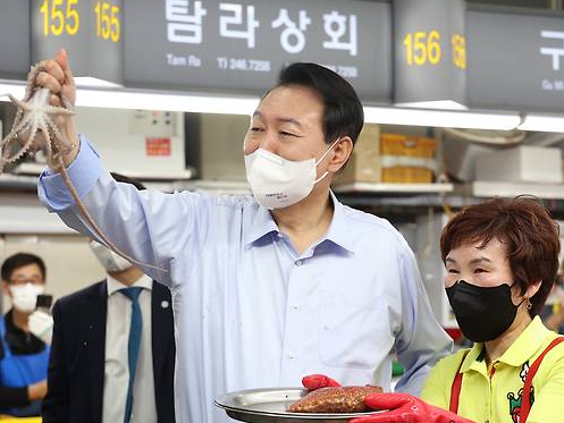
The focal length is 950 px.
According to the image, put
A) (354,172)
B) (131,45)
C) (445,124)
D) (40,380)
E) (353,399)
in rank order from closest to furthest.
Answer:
(353,399) < (131,45) < (445,124) < (40,380) < (354,172)

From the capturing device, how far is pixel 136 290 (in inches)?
135

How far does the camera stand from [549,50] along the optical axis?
384cm

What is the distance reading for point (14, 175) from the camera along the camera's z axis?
571 centimetres

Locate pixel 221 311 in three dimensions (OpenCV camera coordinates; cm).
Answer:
(-13, 22, 212)

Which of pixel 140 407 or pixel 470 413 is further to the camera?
pixel 140 407

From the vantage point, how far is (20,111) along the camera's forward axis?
1.67m

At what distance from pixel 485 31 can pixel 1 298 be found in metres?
3.52

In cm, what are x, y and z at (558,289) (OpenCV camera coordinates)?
(147, 42, 510)

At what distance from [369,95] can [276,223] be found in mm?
1504

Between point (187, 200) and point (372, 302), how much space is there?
0.49m

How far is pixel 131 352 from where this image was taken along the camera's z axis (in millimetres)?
3309

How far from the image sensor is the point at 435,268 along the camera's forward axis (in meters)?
6.65

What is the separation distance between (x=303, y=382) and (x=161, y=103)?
1.68 metres

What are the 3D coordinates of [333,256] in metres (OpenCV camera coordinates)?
(0.12, 0.10, 2.20)

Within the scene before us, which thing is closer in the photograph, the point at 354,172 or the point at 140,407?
the point at 140,407

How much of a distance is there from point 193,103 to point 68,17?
1.82 feet

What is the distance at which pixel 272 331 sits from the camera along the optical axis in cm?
212

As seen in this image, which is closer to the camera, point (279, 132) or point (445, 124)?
point (279, 132)

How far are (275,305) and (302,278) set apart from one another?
88mm

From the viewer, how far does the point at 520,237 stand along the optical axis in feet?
6.91

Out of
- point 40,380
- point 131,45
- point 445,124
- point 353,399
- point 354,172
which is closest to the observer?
point 353,399

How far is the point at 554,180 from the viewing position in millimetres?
6752
